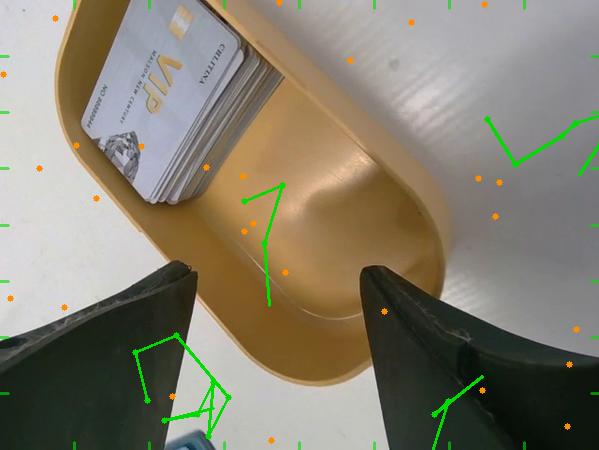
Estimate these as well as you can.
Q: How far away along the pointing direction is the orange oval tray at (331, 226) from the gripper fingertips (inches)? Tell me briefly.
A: 1.4 inches forward.
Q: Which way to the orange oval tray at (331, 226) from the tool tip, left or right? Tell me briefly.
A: Looks like right.
